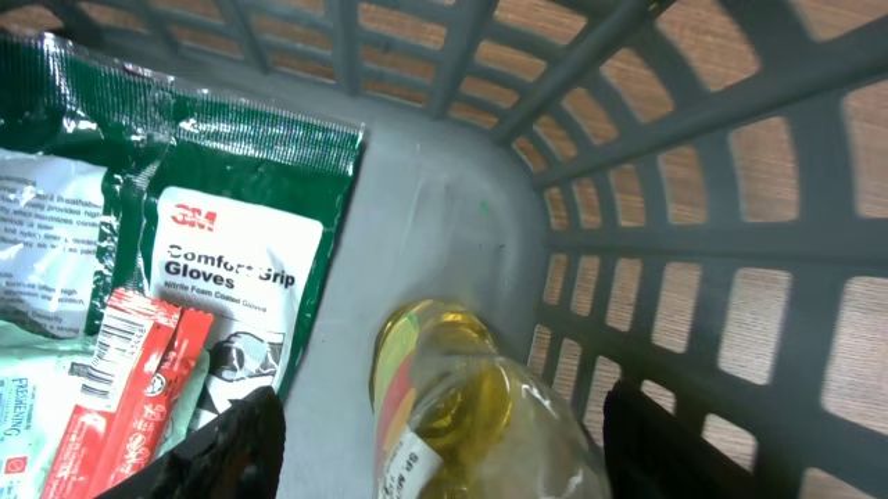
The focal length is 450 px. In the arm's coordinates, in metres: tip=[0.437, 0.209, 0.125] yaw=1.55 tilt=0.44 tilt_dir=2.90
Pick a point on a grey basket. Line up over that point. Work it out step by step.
Grey basket: at (645, 251)
Spot straight below the gripper: (440, 409)
Error right in the picture ≈ 0.064 m
Error up in the picture ≈ 0.032 m
Picture right, in the arm's axes = (cos(yaw), sin(yaw)) = (cos(1.55), sin(1.55)) = (0.021, 1.000)
Picture up, in the arm's axes = (-sin(yaw), cos(yaw)) = (-1.000, 0.021)
Move = error right × picture right + error up × picture up = 0.064 × (0.021, 1.000) + 0.032 × (-1.000, 0.021) = (-0.031, 0.065) m
Goal = tip + move = (0.437, 0.209) + (-0.031, 0.065) = (0.406, 0.274) m
Length of the move = √((-0.031)² + 0.065²) = 0.072 m
Lined up already (within 0.02 m)? 0.072 ≥ 0.02, so no
